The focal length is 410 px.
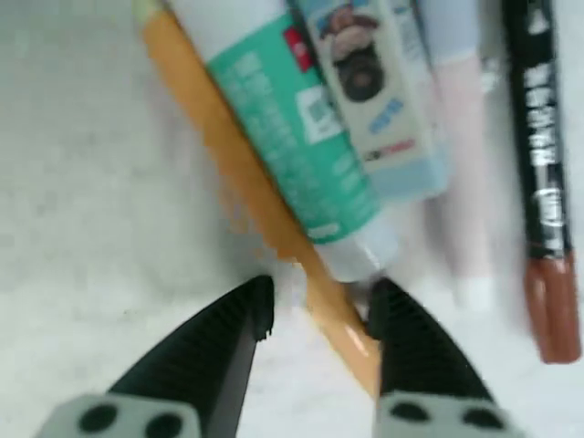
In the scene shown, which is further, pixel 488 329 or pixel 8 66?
pixel 488 329

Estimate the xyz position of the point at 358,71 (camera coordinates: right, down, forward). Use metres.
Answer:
(0.014, -0.038, 0.105)

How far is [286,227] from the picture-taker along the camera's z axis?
0.13 meters

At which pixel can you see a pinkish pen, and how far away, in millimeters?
[461,182], 127 millimeters

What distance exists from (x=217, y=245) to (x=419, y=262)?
70mm

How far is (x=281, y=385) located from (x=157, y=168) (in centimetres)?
9.8

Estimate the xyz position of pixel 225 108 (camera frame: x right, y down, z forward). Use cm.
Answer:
(-2.2, -3.2, 11.7)

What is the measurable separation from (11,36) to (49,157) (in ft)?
0.11

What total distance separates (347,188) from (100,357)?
0.11 meters

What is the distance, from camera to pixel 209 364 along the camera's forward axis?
0.09m

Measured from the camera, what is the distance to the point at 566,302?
0.15 meters

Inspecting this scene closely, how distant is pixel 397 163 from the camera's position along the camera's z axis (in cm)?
11.6

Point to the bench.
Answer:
(83, 182)

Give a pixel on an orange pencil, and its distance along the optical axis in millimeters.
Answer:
(233, 155), 122 millimeters

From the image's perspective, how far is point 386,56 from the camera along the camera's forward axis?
4.02 inches

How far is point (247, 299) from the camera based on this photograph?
116 millimetres

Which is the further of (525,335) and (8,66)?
(525,335)

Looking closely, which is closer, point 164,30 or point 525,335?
point 164,30

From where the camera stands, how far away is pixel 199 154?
0.12 metres

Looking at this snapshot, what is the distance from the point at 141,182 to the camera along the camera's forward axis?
4.89 inches

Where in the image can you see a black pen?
[538, 182]

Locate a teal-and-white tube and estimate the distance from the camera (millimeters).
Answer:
(292, 137), 112 millimeters
